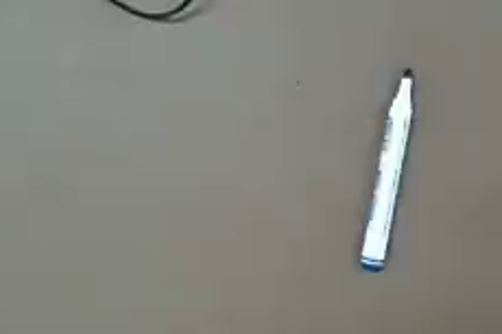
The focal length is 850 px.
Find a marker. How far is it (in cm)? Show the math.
Pixel: (402, 108)
Edge pixels: (370, 268), (408, 71)
Size in pixels = √((408 − 370)² + (268 − 71)²) = 201 px
Physical size ≈ 13.4 cm
Depth = focal length × physical size / size in pixels = 850 × 13.4 / 201 = 56.7 cm
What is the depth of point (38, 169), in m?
0.57
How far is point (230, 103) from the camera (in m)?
0.57
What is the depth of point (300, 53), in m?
0.56
